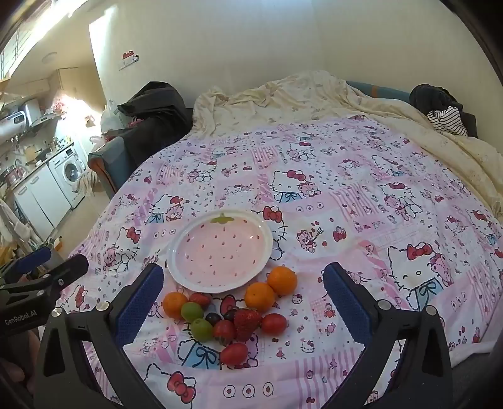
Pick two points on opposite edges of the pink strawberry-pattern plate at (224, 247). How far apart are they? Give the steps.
Real span ≈ 19.7 cm
Opposite edges: (168, 268), (271, 233)
Span in the image = sqrt((271 - 168)^2 + (268 - 233)^2) = 109 px
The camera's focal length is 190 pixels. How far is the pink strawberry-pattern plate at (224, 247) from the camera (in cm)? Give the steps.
Distance from the camera = focal length * real span / span in the image = 190 * 19.7 / 109 = 34.3 cm
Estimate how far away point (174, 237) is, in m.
0.374
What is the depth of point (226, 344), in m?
0.201
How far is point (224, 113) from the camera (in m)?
1.275
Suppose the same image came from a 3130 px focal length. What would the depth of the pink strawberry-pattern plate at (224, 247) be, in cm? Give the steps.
Distance from the camera = focal length * real span / span in the image = 3130 * 19.7 / 109 = 565.7 cm
